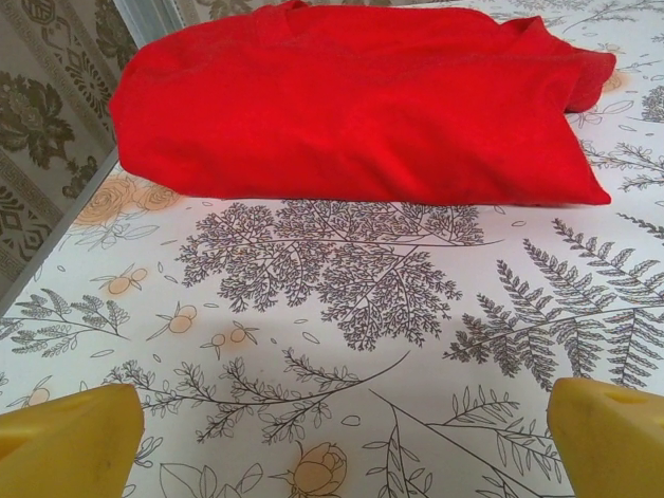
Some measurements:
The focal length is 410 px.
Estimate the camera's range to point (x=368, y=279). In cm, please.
19.0 cm or so.
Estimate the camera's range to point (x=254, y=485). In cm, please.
14.3 cm or so.
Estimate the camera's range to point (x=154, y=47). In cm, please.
25.7 cm or so.
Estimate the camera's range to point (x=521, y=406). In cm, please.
14.5 cm or so.
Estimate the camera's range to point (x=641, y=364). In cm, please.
14.7 cm or so.
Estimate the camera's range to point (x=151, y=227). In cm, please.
23.8 cm or so.
